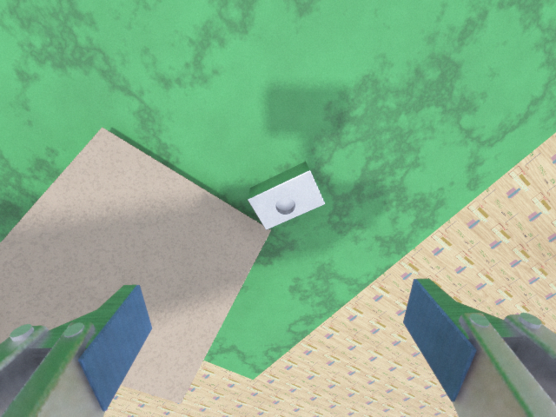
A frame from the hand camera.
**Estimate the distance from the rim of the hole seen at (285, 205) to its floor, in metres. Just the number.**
0.008

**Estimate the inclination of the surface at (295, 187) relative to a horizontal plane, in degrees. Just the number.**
0

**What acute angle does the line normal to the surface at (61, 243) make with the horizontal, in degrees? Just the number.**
51

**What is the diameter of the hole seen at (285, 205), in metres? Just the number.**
0.018

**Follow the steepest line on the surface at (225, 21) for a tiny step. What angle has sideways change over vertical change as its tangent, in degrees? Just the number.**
90

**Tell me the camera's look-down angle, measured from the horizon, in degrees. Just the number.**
63

